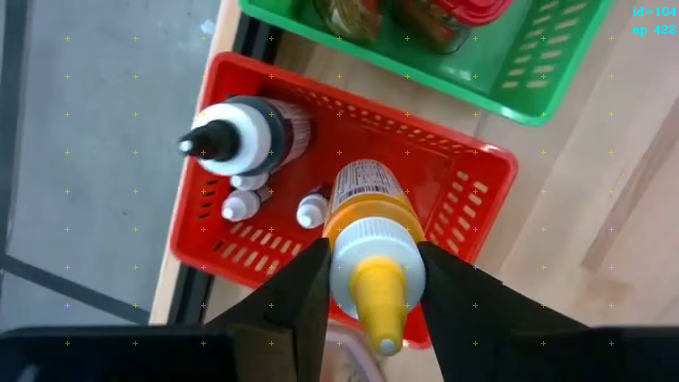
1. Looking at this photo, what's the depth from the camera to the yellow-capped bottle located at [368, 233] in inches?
3.7 inches
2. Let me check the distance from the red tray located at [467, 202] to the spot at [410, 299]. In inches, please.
4.3 inches
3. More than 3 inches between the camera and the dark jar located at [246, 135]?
yes
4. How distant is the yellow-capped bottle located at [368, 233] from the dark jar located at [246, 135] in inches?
2.5 inches
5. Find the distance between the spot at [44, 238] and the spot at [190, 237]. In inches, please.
57.4 inches
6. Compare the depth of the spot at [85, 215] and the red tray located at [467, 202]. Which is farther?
the spot at [85, 215]
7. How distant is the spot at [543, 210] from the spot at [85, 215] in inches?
56.2 inches
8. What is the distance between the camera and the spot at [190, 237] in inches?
7.7 inches
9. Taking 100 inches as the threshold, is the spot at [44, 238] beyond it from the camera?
no
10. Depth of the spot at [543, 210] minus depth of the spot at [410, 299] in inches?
4.9 inches
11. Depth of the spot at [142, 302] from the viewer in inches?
49.3 inches
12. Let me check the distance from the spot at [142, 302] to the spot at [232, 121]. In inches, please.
54.7 inches
